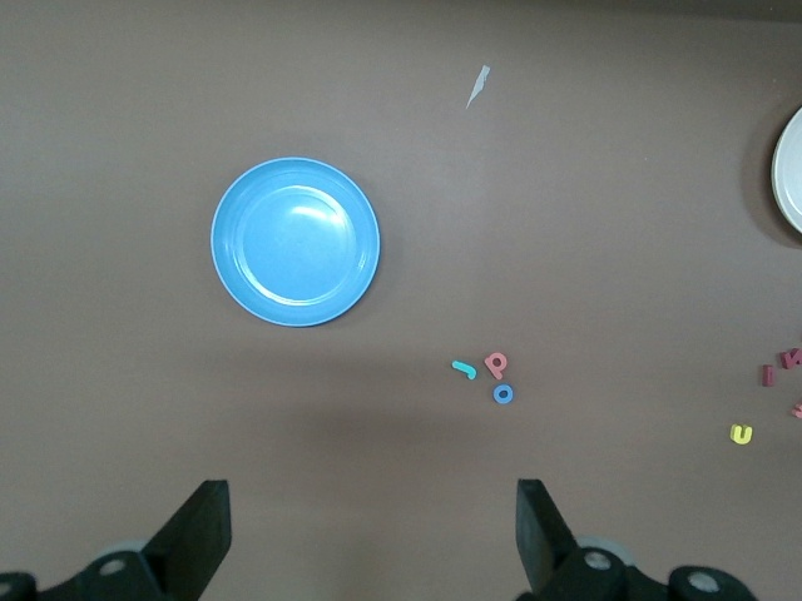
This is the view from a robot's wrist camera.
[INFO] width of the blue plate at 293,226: 19.8 cm
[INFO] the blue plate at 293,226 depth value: 59.3 cm
